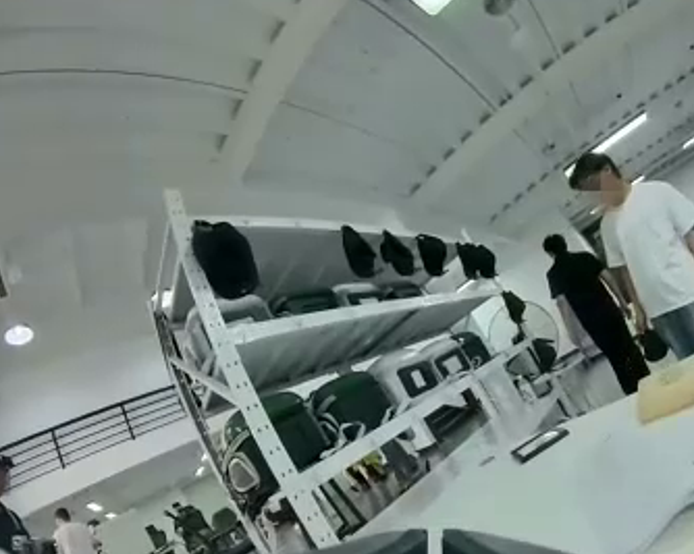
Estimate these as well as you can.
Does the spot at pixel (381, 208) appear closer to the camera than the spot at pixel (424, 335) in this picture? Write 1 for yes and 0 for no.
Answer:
0
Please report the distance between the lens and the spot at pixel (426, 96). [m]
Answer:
2.33 m
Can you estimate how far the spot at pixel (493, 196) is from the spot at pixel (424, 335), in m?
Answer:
2.76 m
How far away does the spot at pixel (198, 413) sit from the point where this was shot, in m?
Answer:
1.16 m
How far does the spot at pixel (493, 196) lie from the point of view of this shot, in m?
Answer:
3.98 m
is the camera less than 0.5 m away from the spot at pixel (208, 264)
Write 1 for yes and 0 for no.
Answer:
0
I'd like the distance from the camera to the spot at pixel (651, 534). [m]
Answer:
0.14 m
